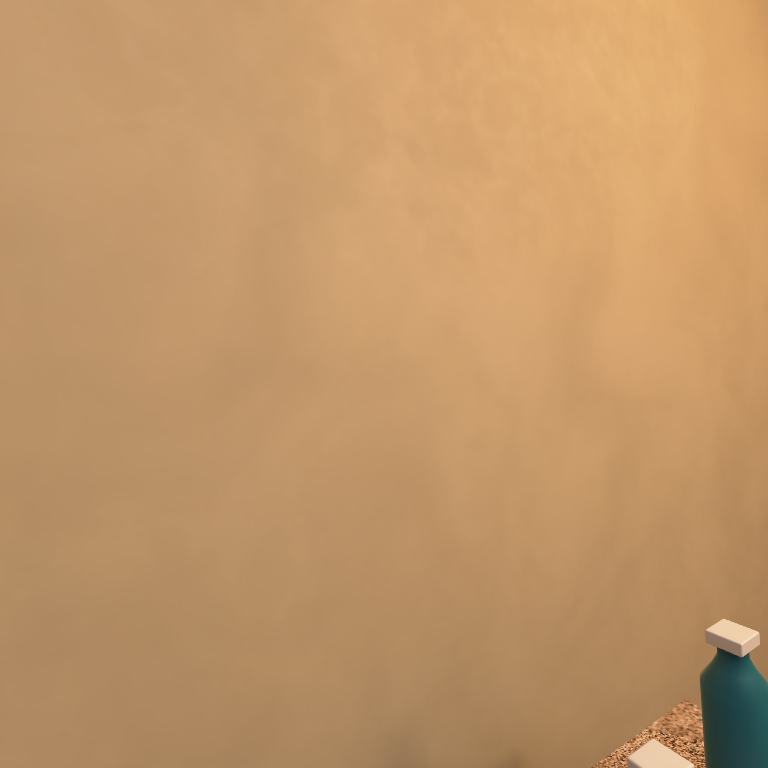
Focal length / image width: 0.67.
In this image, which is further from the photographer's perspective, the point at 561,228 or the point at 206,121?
the point at 561,228

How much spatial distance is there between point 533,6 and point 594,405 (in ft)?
2.52

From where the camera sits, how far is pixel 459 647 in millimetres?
912

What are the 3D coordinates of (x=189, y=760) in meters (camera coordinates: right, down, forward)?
(-0.255, 0.494, 0.692)

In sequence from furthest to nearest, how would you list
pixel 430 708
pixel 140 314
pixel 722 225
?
pixel 722 225, pixel 430 708, pixel 140 314

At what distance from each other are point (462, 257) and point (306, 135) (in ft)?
1.05

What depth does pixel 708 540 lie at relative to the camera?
129.0 centimetres

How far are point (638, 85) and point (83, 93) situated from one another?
108.2 centimetres

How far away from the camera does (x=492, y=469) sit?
0.94 meters

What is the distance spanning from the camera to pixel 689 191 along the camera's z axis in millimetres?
1233

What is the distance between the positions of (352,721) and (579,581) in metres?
0.52

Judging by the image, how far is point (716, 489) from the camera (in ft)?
4.28

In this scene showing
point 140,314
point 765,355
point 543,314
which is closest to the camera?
point 140,314

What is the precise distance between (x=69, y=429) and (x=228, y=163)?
395 mm

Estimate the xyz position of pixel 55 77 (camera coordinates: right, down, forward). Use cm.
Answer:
(-38.0, -35.4, 60.9)

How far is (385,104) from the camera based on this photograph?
2.710ft

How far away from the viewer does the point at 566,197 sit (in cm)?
103.0

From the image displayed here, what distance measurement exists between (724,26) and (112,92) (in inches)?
56.77

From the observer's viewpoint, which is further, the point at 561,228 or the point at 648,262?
the point at 648,262

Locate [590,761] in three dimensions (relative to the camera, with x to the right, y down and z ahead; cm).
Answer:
(42.5, 77.7, 108.4)

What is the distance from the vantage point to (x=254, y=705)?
734 millimetres

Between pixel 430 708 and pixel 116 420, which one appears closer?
pixel 116 420

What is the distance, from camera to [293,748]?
0.76 metres
